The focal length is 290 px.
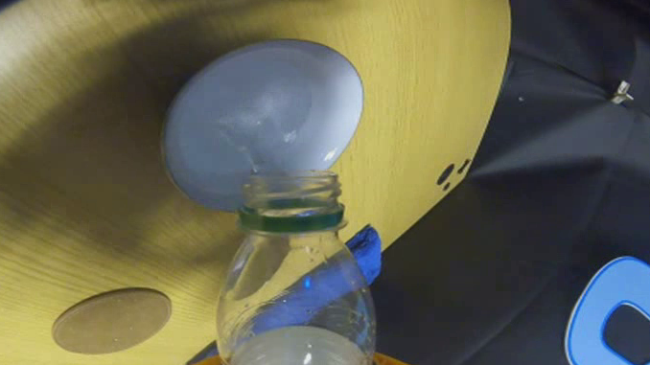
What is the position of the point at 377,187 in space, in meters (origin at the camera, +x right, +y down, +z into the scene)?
(0.057, 0.004, 0.316)

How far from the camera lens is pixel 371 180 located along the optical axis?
298 millimetres

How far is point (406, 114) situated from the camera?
0.277 metres

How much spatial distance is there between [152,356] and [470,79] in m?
0.563

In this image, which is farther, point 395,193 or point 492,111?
point 492,111

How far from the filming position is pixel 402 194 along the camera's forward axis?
387 mm

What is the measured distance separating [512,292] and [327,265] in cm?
52.0

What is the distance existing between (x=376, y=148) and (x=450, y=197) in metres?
0.431

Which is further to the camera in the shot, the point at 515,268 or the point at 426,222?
the point at 426,222

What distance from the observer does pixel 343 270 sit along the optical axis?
0.318 feet

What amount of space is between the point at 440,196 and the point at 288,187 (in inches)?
20.91

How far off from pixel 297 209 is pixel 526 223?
2.133 ft

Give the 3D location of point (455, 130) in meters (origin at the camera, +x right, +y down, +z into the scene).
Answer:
(0.197, -0.103, 0.401)

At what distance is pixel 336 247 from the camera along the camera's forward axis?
99 millimetres

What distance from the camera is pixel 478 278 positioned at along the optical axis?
18.38 inches

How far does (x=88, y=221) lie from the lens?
0.096 m

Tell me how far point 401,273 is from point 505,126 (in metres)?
0.508

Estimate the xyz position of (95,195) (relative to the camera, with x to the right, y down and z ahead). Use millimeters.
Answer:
(-96, -2, 94)

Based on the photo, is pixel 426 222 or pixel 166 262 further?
pixel 426 222

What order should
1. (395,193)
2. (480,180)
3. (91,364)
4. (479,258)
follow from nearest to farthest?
1. (91,364)
2. (395,193)
3. (479,258)
4. (480,180)

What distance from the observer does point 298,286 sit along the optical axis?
88 mm

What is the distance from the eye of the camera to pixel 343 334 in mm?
89

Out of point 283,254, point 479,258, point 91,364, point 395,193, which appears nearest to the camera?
point 283,254
